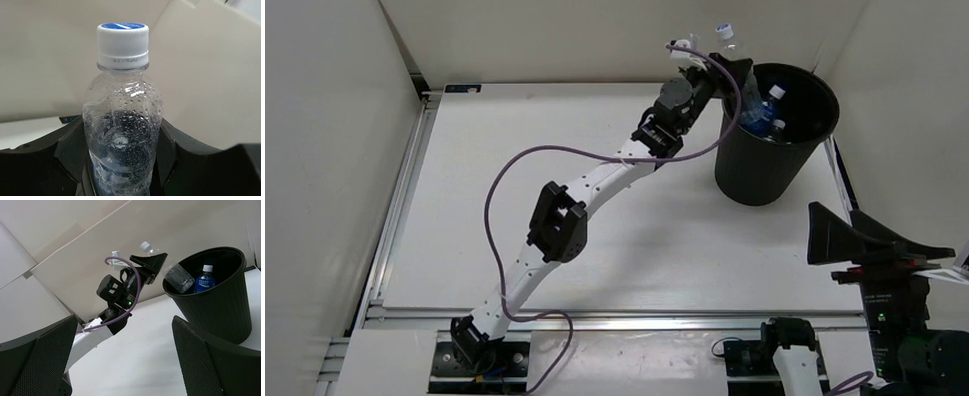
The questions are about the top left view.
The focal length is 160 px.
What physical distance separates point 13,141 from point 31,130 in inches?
2.32

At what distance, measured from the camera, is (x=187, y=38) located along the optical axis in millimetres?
462

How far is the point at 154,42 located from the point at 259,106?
1.107 feet

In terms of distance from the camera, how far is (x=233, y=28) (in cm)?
39.8

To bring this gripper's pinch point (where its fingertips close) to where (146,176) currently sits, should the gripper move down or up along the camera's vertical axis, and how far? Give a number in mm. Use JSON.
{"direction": "down", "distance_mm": 45}

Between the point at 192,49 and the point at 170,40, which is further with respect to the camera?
the point at 170,40

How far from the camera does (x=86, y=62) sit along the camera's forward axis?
0.470 metres

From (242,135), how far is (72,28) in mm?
492

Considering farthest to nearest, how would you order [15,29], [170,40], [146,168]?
1. [170,40]
2. [15,29]
3. [146,168]

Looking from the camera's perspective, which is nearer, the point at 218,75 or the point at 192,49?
the point at 218,75

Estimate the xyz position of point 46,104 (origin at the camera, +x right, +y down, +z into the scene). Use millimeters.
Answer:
(-249, 15, 488)

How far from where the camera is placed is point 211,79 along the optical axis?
0.435 m

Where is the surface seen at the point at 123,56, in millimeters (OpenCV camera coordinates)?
(-2, -24, 89)

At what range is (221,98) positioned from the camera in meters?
0.424

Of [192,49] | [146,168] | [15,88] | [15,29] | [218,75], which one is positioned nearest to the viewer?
[146,168]

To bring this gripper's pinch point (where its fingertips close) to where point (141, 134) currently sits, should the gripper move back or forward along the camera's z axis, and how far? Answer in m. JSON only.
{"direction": "back", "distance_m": 0.043}

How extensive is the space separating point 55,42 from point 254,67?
473mm

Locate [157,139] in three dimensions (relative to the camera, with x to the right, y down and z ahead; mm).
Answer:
(22, 29, 119)

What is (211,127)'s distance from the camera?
44.3cm

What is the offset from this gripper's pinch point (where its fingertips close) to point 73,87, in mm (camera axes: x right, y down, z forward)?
(-166, -56, 365)

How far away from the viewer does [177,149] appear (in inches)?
2.92

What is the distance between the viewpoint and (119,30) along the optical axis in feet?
0.277

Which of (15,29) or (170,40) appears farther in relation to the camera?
(170,40)

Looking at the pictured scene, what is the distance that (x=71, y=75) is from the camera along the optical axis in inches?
18.48

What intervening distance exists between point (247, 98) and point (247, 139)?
0.103 metres

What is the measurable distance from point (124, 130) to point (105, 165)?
0.034 m

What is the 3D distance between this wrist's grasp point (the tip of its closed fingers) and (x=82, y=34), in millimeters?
319
